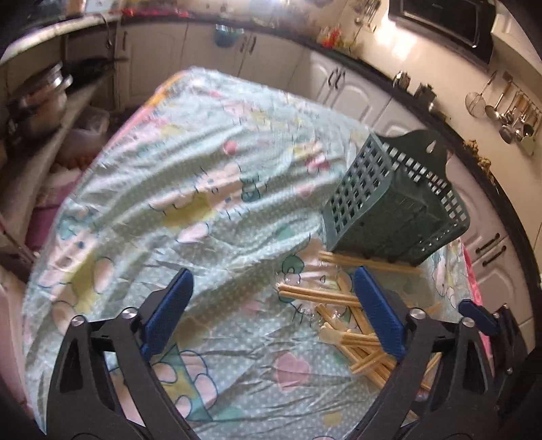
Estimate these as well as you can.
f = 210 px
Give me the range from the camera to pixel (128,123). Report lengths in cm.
25.5 centimeters, roughly.
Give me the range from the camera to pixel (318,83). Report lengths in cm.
114.3 centimeters, roughly.
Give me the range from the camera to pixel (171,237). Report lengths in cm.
17.9 centimeters, roughly.
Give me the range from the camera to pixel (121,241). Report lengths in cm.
15.6 centimeters, roughly.
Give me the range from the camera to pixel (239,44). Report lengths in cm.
99.0 centimeters, roughly.
